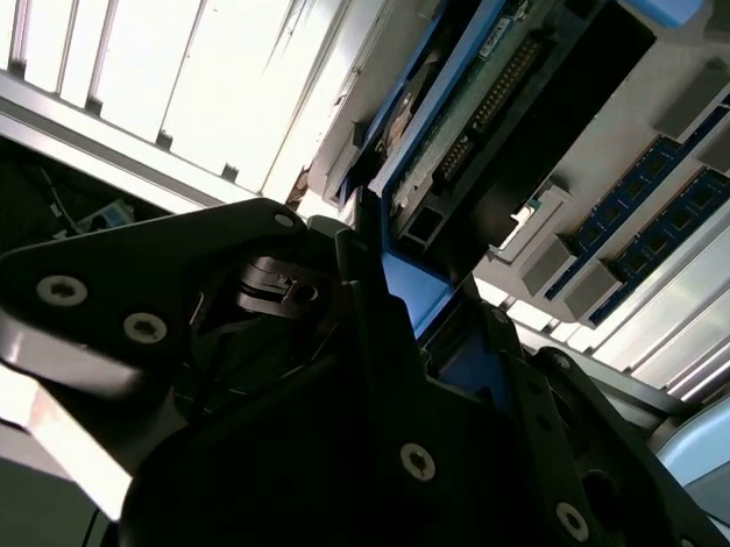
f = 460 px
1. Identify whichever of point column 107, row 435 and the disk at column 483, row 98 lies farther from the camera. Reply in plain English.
Of point column 107, row 435 and the disk at column 483, row 98, the more remote from the camera is the disk at column 483, row 98.
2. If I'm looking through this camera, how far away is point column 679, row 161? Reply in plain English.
In camera coordinates, point column 679, row 161 has a depth of 228 mm.
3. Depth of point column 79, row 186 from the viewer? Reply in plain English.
Looking through the camera, point column 79, row 186 is about 1146 mm away.
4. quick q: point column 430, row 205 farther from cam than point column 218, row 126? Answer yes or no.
No
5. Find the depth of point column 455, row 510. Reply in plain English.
The scene depth at point column 455, row 510 is 67 mm.
